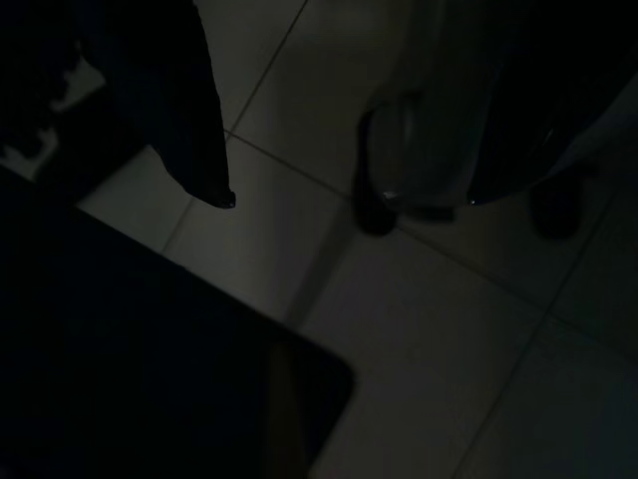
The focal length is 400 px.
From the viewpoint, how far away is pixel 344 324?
63.6 centimetres

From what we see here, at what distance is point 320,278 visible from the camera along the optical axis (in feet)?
2.09

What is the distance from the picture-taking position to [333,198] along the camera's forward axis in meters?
0.63

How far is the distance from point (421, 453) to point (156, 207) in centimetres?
59.0

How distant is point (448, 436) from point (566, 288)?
0.981ft

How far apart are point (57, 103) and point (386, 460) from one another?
80.8 cm

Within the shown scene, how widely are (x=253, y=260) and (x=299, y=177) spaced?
0.15 metres

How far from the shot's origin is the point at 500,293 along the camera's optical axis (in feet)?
2.01

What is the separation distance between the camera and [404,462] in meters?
0.64

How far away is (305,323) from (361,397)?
151mm

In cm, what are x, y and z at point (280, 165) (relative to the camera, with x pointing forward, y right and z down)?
(63.0, -6.3, -13.2)

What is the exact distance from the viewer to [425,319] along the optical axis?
62.6 cm

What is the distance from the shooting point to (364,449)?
64.1cm

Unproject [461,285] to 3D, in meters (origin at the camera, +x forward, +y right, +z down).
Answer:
(0.619, 0.223, 0.060)

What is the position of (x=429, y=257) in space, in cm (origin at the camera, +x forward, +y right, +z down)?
(62.2, 17.3, 1.6)

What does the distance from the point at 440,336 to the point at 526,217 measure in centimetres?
23.0

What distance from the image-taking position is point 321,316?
638 mm

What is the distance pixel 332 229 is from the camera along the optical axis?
630 millimetres
